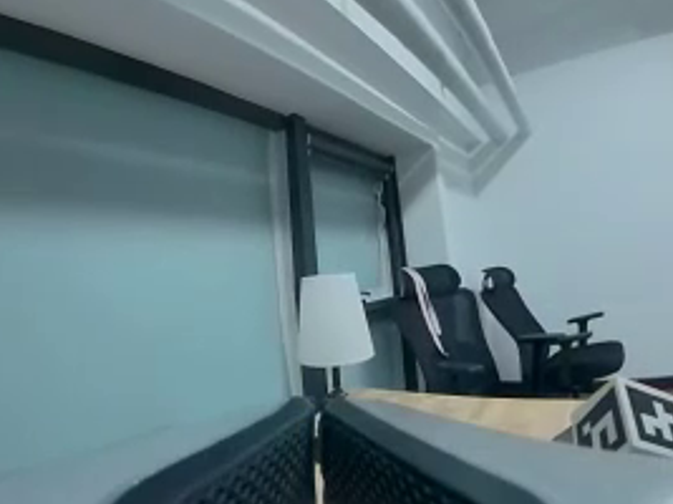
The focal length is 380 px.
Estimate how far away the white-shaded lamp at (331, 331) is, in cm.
74.4
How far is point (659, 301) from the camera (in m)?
1.972
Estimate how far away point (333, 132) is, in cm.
177.0
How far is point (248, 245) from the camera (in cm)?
136.6
